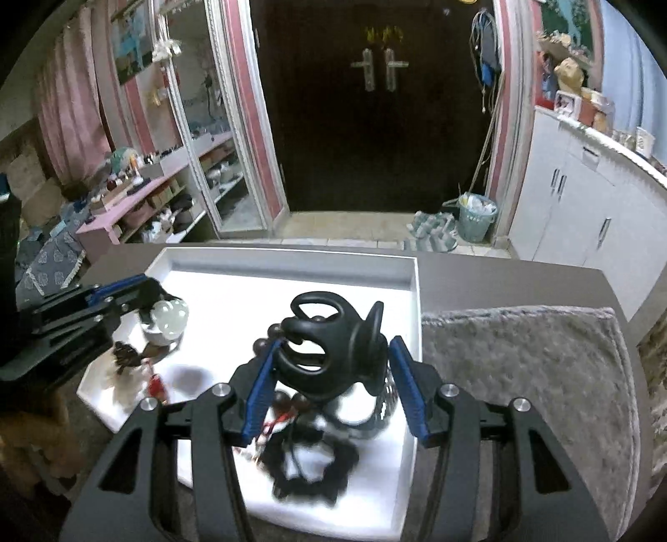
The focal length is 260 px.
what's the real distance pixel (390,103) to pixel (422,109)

Measured point to point, pixel (390,103) and pixel (422,109) are 19.9 cm apart.

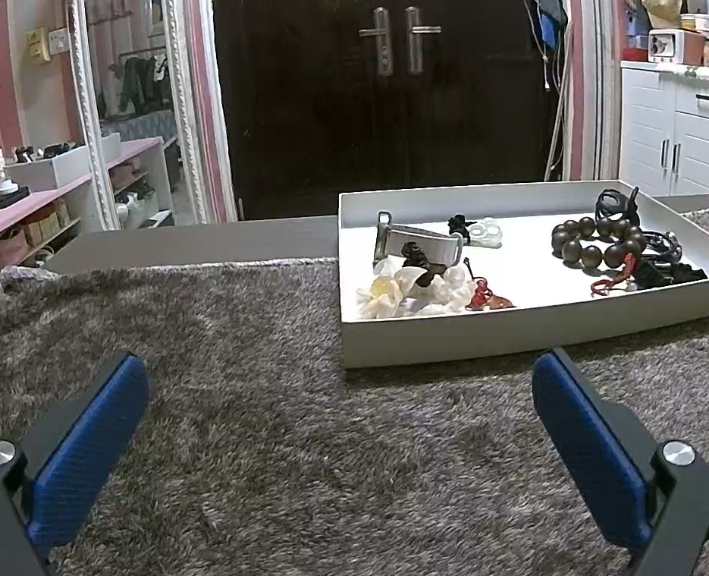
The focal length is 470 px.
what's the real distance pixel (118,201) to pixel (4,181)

Measured point to point, pixel (118,201) and pixel (4,181) are 70.4 cm apart.

